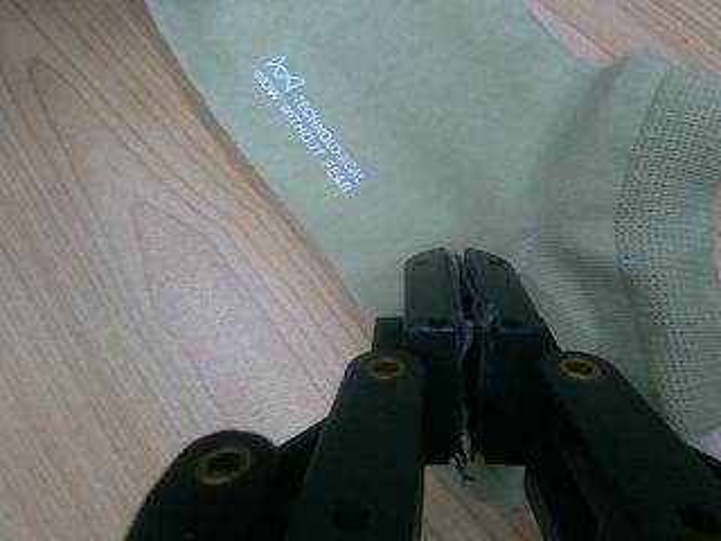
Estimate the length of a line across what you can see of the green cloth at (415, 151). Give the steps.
Actual span ≈ 13.2 cm
Opposite edges: (185, 69), (711, 257)
Apparent span = sqrt((711 - 185)^2 + (257 - 69)^2) = 559 px
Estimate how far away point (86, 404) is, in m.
0.119
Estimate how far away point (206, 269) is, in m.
0.124
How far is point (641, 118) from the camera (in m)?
0.103
